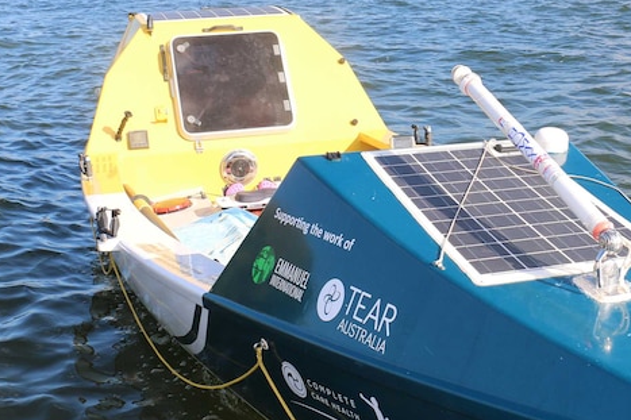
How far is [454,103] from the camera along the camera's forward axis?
49.4 ft

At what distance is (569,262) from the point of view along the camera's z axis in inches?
164

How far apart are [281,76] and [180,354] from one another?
297 centimetres

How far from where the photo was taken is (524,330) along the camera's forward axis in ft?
12.3

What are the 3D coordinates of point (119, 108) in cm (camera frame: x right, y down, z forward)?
(-172, -88, 829)

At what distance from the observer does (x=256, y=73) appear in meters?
8.62

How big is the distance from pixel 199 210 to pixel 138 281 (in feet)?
4.19

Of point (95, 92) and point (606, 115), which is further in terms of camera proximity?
point (95, 92)

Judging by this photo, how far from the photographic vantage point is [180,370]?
6814 millimetres

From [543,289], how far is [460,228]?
582 mm

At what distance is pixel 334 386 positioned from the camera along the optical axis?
452 cm

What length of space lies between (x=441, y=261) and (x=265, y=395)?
173 cm

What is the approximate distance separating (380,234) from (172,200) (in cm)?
382

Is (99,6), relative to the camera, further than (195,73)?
Yes

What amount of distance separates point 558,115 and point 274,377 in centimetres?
984

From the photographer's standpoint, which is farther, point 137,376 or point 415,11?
point 415,11

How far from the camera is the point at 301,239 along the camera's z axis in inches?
190

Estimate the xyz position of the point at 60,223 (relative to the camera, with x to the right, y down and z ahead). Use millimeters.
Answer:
(-2829, 156, 10395)

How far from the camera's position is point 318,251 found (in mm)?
4686

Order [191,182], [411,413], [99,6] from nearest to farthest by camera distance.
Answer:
[411,413]
[191,182]
[99,6]

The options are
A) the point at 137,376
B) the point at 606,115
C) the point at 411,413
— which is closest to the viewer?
the point at 411,413

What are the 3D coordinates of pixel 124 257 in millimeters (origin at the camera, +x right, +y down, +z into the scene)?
(-1409, 353, 6907)

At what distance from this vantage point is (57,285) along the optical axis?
8.63m
